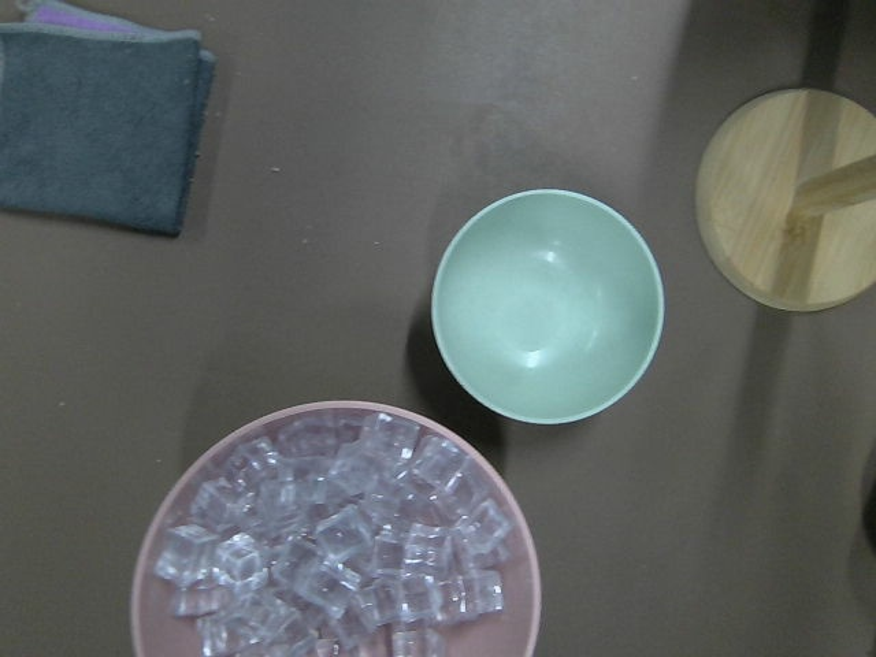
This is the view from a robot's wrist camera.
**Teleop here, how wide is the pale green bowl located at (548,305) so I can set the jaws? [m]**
Measured across, the pale green bowl located at (548,305) comes to 0.134 m.

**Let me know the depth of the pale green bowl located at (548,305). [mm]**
The camera is separated from the pale green bowl located at (548,305) by 410 mm.

